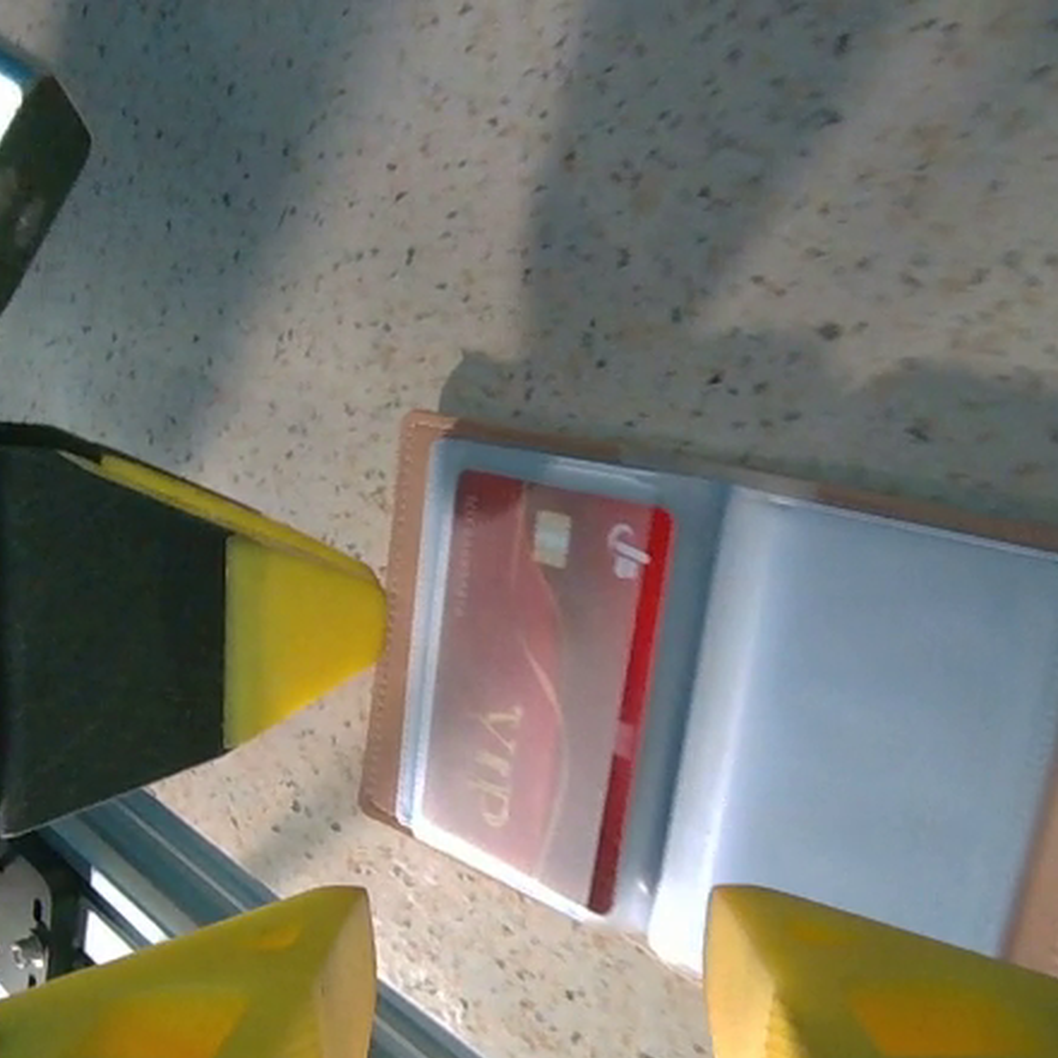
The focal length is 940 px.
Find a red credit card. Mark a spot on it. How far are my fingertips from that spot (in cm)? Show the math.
Where the fingertips would meet: at (538, 934), depth ≈ 9.3 cm
Red credit card: at (555, 574), depth ≈ 19.3 cm
Forward = object depth − fingertip depth = 19.3 − 9.3 = 10.0 cm
Right of the fingertips ≈ 0.5 cm
Down from the fingertips ≈ -3.7 cm
Straight-line distance = √(forward² + right² + down²) = √(10.0² + 0.5² + (-3.7)²) = 10.7 cm
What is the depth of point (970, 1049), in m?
0.070
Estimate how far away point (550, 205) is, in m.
0.198
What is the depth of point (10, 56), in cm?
14.7
